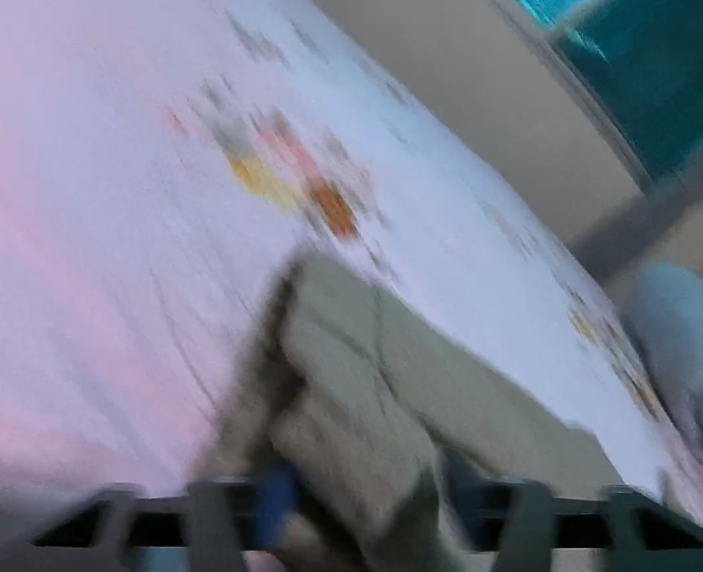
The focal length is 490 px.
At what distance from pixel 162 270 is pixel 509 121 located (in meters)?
1.656

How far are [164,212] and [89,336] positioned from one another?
0.272 feet

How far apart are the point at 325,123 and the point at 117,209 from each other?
308mm

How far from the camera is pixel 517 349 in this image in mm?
422

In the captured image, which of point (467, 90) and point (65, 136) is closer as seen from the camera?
point (65, 136)

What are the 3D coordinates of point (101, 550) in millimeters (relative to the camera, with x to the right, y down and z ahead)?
(-42, 42, 64)

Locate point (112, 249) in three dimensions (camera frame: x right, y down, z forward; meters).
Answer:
(-0.087, -0.015, 0.164)

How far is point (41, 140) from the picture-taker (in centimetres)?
16.6

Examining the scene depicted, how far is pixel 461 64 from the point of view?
151.6cm

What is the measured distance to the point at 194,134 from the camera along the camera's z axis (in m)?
0.265

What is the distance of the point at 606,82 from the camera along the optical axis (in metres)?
1.573

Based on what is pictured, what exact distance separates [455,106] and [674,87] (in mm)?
934

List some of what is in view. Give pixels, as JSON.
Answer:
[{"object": "pants", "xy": [371, 412]}]

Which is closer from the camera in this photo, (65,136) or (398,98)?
(65,136)

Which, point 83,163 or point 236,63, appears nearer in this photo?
point 83,163

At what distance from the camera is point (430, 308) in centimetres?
34.3

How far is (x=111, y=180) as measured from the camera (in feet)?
0.614

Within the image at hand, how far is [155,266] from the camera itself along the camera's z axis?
177mm
